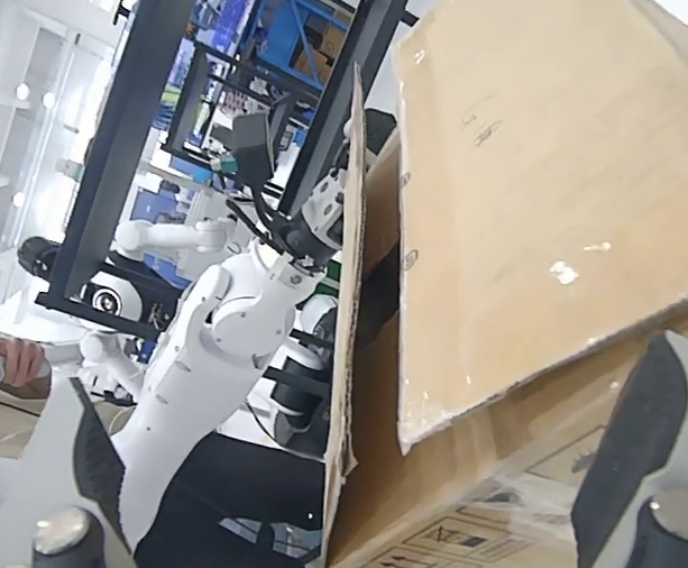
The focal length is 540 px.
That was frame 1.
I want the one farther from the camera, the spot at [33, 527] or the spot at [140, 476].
The spot at [140, 476]
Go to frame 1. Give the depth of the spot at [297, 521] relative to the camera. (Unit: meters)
1.044 meters
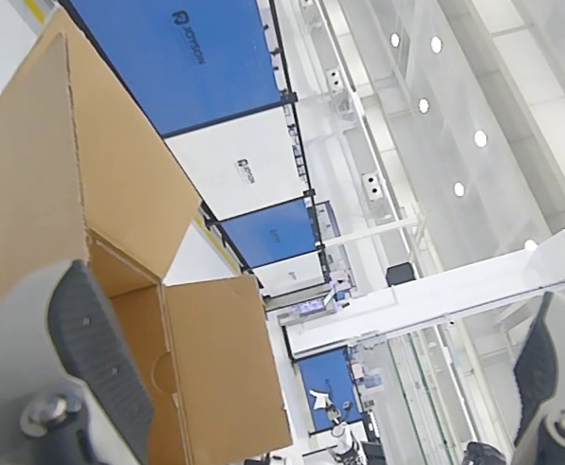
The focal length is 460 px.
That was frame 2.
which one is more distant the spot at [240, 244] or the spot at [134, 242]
The spot at [240, 244]
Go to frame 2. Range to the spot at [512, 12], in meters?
5.534 meters
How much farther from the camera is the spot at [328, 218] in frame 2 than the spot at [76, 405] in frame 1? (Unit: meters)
7.160 meters
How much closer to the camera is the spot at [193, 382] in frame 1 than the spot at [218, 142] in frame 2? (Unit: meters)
2.965 meters
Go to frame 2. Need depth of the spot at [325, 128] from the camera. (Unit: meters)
7.576 meters
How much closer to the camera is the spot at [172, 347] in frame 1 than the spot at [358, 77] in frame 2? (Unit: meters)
7.315 meters
